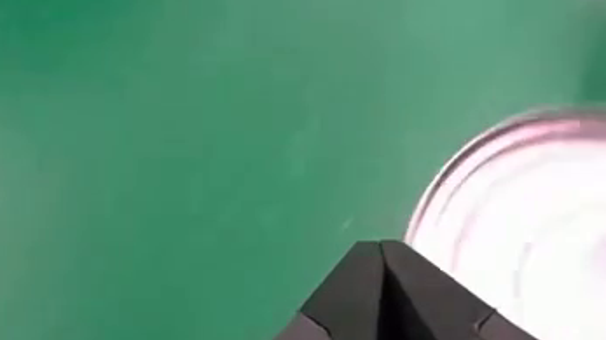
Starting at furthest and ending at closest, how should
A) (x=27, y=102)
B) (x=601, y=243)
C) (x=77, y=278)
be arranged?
(x=27, y=102), (x=77, y=278), (x=601, y=243)

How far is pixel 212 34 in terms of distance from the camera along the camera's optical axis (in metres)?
0.183

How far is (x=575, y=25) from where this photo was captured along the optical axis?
6.90 inches

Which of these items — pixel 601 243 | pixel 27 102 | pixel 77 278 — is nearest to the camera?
pixel 601 243

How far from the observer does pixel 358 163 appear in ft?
0.527

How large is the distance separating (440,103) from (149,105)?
0.087 meters

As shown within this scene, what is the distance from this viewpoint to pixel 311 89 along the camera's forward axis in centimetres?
17.2

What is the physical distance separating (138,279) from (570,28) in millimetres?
150

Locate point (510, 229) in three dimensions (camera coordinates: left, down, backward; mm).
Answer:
(-50, 14, -133)

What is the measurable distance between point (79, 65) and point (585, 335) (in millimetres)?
161

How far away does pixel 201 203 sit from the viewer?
15.9 cm

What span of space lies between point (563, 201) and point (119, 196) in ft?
0.386

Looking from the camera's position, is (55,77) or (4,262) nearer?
(4,262)

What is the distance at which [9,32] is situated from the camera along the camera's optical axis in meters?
0.188

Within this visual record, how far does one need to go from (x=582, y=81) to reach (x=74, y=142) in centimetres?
15.3

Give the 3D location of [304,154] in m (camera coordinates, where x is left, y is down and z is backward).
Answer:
(-0.001, -0.005, -0.163)

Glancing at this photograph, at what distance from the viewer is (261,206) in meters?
0.157

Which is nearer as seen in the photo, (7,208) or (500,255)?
(500,255)

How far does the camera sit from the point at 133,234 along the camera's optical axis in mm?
156

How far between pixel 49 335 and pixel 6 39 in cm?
9.9

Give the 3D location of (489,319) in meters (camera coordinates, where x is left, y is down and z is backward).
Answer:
(-0.024, 0.019, -0.070)

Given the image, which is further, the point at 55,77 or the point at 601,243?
the point at 55,77

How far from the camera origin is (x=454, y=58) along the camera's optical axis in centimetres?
17.3
